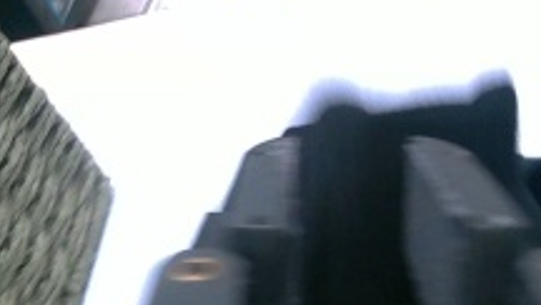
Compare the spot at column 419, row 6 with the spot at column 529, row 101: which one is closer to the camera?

the spot at column 529, row 101

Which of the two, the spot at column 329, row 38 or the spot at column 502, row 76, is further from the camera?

the spot at column 329, row 38

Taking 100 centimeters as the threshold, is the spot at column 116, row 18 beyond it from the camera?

yep

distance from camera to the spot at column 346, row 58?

28.1 centimeters

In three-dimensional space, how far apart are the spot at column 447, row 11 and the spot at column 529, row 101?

8.4 centimeters

